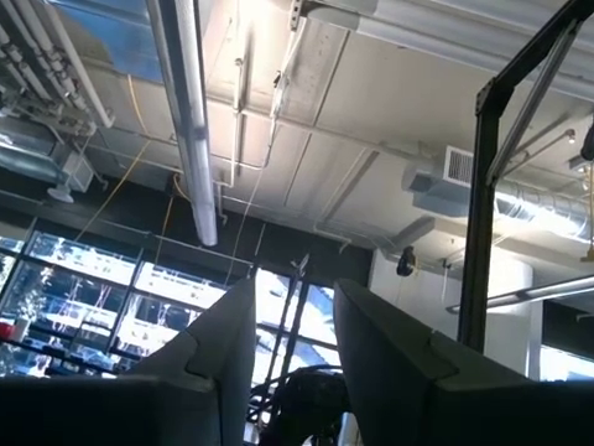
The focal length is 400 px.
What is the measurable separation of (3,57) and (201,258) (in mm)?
2190

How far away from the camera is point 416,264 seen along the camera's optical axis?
4064mm

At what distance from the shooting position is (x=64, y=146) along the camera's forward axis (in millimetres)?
3272

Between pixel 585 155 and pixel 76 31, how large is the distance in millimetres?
3013

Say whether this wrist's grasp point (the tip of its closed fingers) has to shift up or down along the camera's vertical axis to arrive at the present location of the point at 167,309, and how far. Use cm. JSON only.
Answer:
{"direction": "down", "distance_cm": 76.5}

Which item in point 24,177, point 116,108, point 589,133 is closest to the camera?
point 589,133

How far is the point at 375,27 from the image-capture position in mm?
1586

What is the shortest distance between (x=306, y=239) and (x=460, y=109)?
2.04 m

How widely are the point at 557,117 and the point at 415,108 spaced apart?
74.4cm

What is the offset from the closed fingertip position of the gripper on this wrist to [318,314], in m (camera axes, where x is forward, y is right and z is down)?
(3.599, 0.189, 0.818)

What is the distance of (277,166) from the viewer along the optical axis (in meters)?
3.18

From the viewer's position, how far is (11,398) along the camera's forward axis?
32mm

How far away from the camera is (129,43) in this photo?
2143mm

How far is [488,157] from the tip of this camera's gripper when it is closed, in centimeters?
77.6

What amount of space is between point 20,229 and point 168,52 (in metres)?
2.92

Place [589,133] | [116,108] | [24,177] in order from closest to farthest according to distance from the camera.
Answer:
[589,133] < [116,108] < [24,177]

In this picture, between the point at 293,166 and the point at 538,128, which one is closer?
the point at 538,128

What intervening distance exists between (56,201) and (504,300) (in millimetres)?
4141

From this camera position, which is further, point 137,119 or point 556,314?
point 556,314

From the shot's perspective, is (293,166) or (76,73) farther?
(293,166)

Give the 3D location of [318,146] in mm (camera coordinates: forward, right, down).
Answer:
(2882, 146, -541)

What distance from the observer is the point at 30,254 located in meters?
3.51

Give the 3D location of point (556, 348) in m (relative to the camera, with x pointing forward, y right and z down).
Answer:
(3.930, 2.430, 1.185)

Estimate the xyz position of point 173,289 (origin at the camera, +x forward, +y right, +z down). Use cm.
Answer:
(363.1, -114.7, 61.5)

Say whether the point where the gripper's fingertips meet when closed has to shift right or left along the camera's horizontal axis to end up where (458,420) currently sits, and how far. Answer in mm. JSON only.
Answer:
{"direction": "right", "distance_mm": 20}

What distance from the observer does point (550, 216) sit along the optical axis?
2.61m

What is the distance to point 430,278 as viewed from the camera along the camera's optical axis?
402.5cm
